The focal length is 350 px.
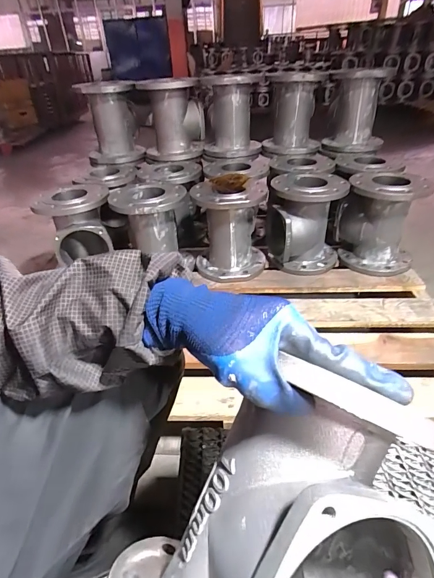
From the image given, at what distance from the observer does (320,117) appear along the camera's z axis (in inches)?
48.41

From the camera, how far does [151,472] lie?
0.719 meters

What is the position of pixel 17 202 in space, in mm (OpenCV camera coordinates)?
(-1187, -517, 2072)

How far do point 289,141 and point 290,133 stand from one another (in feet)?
0.084

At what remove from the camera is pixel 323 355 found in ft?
0.796

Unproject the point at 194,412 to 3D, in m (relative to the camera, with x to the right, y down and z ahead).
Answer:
(-0.043, 0.237, 0.670)

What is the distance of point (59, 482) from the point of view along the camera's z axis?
0.302 meters

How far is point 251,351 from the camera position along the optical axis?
0.779ft

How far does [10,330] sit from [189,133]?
120.1 centimetres

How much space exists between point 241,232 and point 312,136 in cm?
61.9

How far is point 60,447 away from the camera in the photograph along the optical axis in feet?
1.005

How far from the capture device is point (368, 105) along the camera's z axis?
1.143m

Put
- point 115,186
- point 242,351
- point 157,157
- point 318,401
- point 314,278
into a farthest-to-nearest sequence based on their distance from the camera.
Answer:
point 157,157 → point 115,186 → point 314,278 → point 318,401 → point 242,351

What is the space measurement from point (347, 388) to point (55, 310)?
0.751ft

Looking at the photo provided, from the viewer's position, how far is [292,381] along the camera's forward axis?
235 millimetres

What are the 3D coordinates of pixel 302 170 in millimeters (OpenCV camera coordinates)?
(258, -360, 1057)

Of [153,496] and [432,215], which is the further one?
[432,215]

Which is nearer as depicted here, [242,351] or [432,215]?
[242,351]

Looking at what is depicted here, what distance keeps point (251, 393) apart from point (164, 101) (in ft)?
3.773

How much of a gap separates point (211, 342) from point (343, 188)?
2.686ft

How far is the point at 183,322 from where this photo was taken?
0.852 ft

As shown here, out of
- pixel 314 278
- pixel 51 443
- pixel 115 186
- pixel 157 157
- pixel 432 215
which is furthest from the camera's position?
pixel 432 215

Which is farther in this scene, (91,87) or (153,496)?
(91,87)
